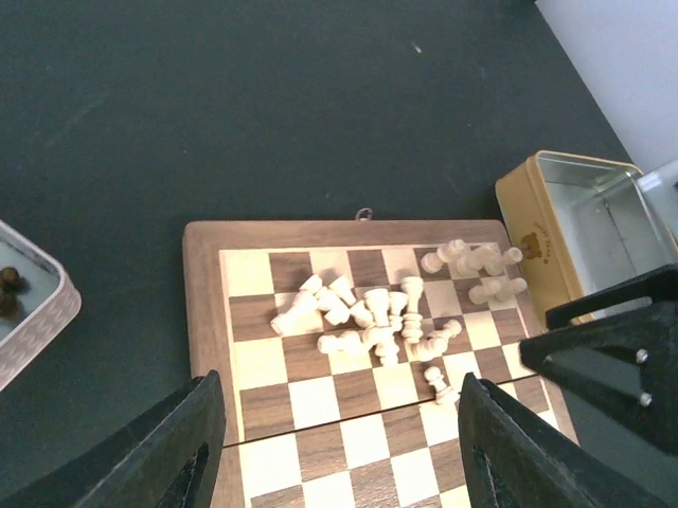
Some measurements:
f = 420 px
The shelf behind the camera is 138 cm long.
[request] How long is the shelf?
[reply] 138 cm
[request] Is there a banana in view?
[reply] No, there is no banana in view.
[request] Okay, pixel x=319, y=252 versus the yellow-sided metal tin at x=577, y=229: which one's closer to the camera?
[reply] Pixel x=319, y=252
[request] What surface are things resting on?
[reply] A dark, nearly black surface
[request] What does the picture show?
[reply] Black gripper fingers are above a wooden chessboard with pale chess pieces lying in a pile, with an open tin to the right and a container of dark items to the left.
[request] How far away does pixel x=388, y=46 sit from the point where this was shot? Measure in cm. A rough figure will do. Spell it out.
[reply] Forty-seven centimetres
